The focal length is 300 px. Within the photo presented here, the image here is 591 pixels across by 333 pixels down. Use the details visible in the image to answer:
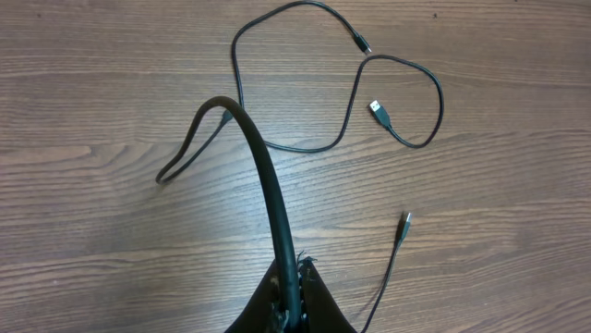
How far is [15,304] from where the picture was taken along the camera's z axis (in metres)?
0.30

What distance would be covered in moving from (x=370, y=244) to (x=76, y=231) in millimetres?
358

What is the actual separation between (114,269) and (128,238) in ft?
0.12

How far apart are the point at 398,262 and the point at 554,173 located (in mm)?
348

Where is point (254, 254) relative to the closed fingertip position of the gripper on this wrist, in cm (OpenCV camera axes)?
(-5.1, 7.5, 27.7)

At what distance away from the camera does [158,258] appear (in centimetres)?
34.5

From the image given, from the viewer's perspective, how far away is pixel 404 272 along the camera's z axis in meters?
0.42

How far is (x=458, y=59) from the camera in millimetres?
503

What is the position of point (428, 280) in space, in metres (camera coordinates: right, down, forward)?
(0.190, 0.163, 0.429)

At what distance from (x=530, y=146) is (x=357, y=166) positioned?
0.33 m

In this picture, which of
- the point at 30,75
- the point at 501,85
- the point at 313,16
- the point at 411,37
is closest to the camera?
the point at 30,75

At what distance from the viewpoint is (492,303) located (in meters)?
0.45

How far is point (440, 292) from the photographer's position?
43.0 centimetres

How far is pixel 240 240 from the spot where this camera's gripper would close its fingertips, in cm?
28.9

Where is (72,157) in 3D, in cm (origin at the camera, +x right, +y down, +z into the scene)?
(-25.4, -1.0, 33.7)

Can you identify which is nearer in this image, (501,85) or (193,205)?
(193,205)

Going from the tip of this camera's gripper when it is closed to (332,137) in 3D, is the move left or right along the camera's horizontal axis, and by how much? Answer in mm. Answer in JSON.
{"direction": "right", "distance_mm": 52}

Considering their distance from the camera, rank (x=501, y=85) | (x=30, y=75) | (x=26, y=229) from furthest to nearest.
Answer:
(x=501, y=85) → (x=30, y=75) → (x=26, y=229)

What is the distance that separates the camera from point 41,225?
0.32m

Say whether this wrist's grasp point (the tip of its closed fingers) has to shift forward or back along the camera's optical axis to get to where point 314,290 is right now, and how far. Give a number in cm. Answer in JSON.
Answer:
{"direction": "back", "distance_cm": 2.5}

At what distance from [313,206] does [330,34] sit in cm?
25.6

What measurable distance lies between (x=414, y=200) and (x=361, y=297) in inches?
6.21

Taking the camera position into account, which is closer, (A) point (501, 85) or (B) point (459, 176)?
(B) point (459, 176)

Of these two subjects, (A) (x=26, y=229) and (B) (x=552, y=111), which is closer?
(A) (x=26, y=229)

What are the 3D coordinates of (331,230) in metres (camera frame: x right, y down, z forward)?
(0.046, 0.085, 0.402)

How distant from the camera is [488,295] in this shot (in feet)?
1.48
